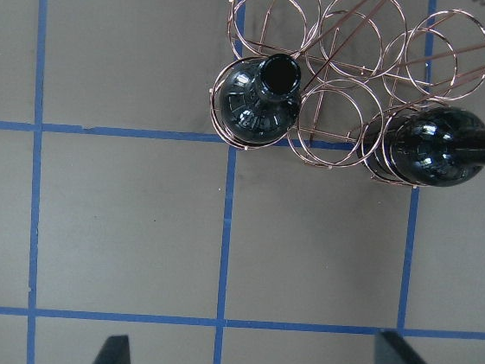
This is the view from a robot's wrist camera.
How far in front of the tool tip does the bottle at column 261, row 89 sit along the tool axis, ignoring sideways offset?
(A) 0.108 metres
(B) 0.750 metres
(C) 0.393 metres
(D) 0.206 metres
A
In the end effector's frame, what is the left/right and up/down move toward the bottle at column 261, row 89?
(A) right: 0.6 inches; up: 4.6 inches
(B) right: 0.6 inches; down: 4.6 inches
A
